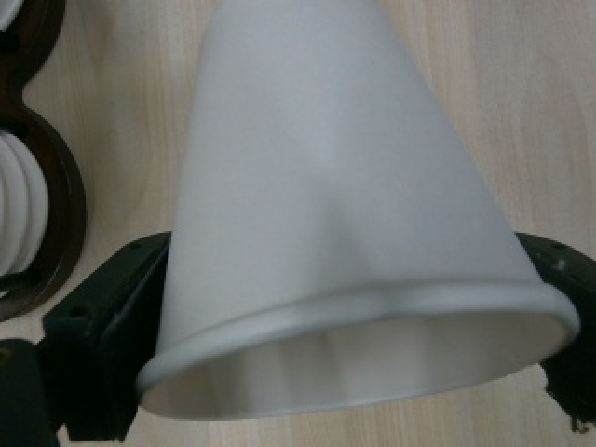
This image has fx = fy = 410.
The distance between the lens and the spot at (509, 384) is 7 inches.
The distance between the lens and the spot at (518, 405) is 7 inches.
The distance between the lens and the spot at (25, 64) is 7 inches.
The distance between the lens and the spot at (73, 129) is 7 inches.
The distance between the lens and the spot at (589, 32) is 7 inches.
